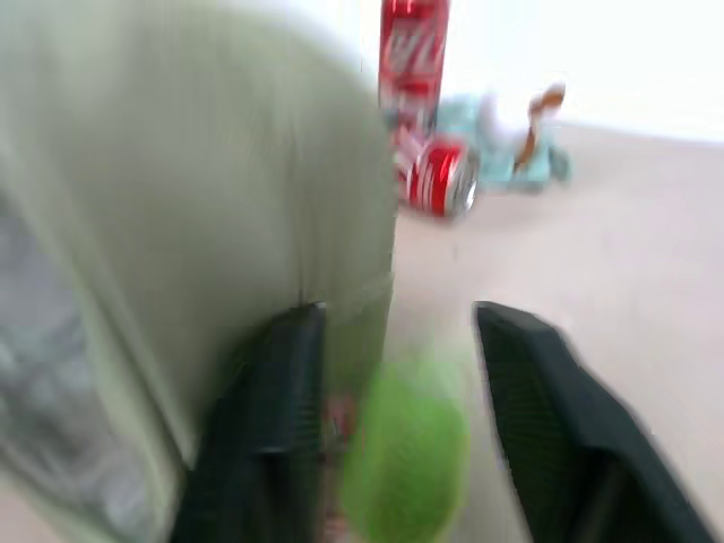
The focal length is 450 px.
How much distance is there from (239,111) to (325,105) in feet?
0.072

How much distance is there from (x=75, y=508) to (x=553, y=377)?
152 mm

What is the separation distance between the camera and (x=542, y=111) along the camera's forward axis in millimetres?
390

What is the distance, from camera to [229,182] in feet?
0.261

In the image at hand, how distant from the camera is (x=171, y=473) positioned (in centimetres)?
7.6

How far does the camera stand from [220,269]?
0.255ft

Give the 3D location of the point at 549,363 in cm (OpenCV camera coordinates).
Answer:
(3.0, 1.5, 7.0)

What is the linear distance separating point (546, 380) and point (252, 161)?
6.3 cm

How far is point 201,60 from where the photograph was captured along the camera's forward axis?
8.0cm

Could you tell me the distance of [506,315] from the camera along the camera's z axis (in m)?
0.093

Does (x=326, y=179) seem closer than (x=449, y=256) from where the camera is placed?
Yes

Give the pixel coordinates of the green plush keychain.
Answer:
[405,456]

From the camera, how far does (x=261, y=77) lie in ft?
0.289

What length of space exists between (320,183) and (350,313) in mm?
36

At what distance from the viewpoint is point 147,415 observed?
0.075 m

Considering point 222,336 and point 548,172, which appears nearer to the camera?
point 222,336

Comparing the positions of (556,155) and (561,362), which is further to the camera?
(556,155)

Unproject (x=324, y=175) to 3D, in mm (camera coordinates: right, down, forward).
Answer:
(-7, -21, 99)
